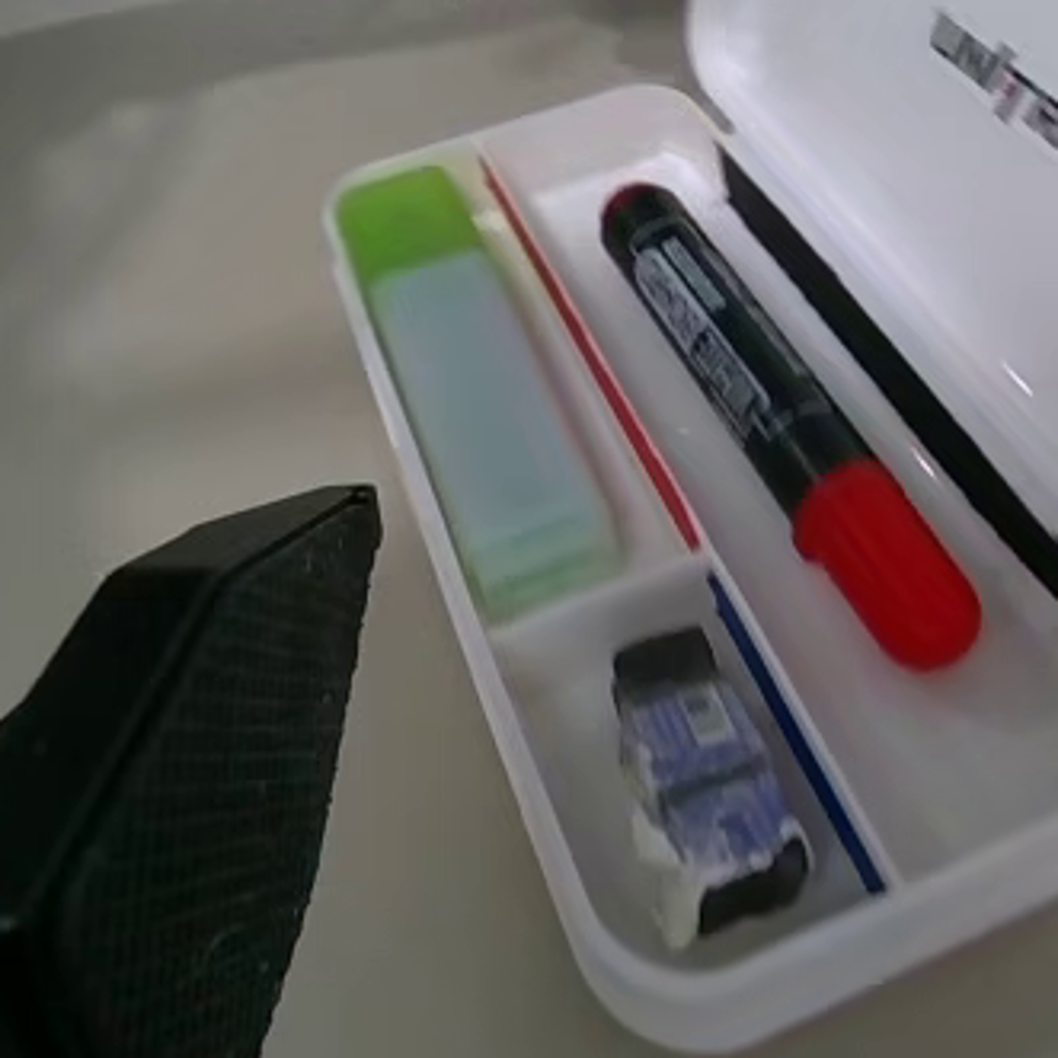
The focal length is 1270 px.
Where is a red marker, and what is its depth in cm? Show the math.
Location: (858, 525)
Edges: (749, 456), (829, 393)
Size in the image = sqrt((829 - 749)^2 + (456 - 393)^2) = 102 px
Actual size ≈ 1.9 cm
Distance from the camera = focal length * actual size / size in the image = 1270 * 1.9 / 102 = 23.7 cm
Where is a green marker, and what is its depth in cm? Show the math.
Location: (522, 503)
Edges: (410, 412), (538, 361)
Size in the image = sqrt((538 - 410)^2 + (412 - 361)^2) = 138 px
Actual size ≈ 2.7 cm
Distance from the camera = focal length * actual size / size in the image = 1270 * 2.7 / 138 = 24.8 cm
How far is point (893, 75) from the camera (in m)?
0.26
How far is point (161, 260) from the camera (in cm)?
30.7
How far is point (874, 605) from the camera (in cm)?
21.0
